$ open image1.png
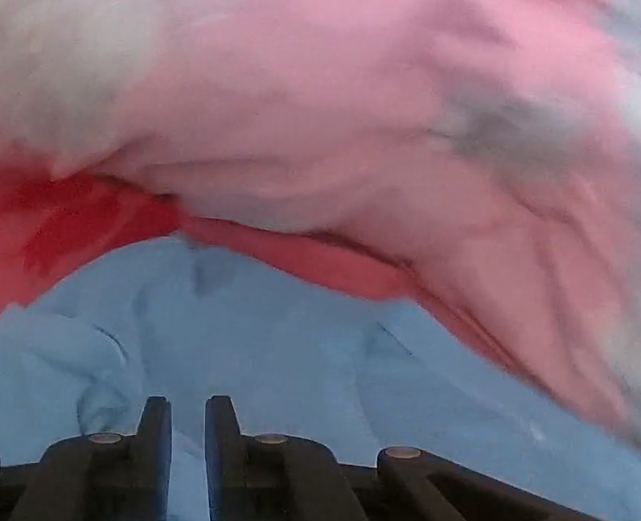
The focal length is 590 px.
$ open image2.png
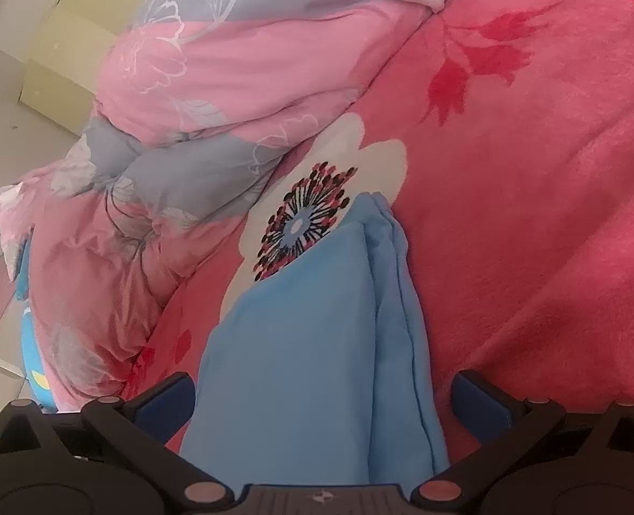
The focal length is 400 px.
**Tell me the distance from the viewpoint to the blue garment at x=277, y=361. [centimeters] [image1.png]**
26.1 cm, roughly.

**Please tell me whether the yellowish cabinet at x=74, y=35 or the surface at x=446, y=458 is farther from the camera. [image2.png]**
The yellowish cabinet at x=74, y=35 is farther.

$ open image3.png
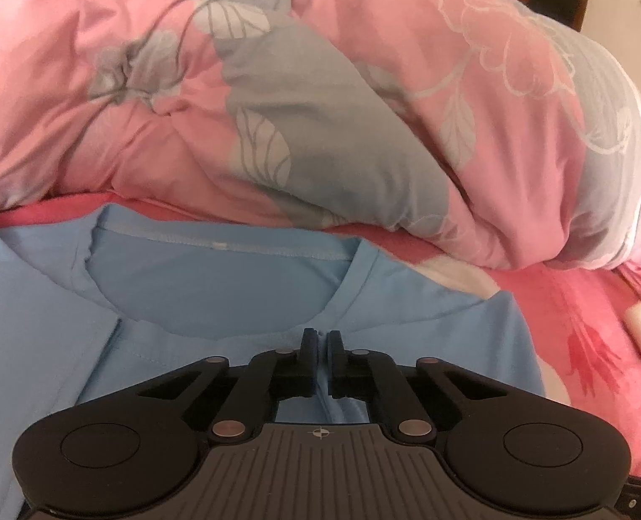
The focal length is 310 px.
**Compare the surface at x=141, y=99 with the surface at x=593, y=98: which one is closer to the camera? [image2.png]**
Closer: the surface at x=593, y=98

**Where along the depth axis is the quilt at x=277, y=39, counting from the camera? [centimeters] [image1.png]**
22.2 cm or so.

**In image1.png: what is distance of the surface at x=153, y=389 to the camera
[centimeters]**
The surface at x=153, y=389 sits about 23.7 cm away.

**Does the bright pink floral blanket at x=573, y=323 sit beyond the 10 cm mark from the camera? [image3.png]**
yes

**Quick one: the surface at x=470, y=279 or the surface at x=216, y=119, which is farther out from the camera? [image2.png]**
The surface at x=216, y=119, it's more distant.

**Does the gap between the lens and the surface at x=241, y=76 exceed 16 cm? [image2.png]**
yes

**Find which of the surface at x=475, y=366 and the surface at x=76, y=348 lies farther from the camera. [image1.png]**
That's the surface at x=475, y=366.

